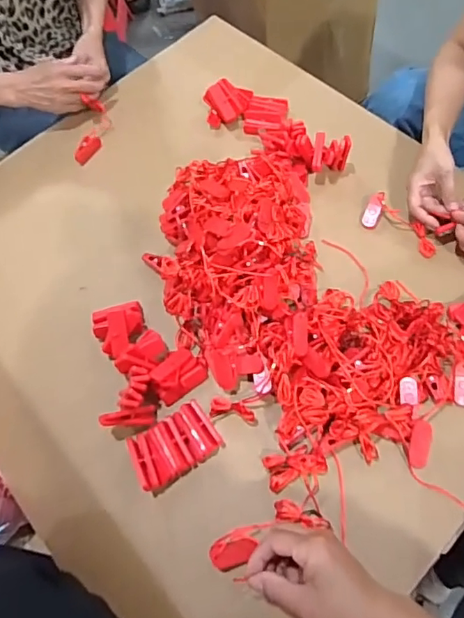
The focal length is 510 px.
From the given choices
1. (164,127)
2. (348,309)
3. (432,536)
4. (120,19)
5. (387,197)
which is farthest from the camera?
(120,19)

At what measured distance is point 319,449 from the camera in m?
0.576

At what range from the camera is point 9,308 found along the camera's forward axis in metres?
0.706

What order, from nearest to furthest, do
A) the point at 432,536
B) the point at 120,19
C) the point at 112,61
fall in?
1. the point at 432,536
2. the point at 112,61
3. the point at 120,19

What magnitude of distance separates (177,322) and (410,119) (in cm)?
47.5

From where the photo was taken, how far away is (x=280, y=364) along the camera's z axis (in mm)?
570

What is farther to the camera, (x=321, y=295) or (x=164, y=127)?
(x=164, y=127)

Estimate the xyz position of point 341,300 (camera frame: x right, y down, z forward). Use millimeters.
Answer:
(140, -12, 632)

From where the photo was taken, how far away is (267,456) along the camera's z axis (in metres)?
0.572

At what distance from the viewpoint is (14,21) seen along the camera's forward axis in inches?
35.23

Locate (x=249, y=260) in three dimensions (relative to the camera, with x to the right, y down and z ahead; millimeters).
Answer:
(22, -59, 597)

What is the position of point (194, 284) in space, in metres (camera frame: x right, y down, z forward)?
(-0.044, -0.032, 0.627)

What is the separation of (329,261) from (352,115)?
26.6cm

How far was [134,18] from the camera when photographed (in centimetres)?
166.5

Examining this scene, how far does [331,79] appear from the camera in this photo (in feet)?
3.808

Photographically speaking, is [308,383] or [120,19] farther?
[120,19]

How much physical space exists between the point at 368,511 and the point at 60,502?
357 millimetres

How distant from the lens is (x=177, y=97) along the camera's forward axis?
0.828 metres

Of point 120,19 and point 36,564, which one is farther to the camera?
point 120,19

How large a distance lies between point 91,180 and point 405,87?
51.0 centimetres

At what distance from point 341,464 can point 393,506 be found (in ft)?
0.222

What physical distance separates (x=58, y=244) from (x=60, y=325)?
129 millimetres

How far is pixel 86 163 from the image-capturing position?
0.806m
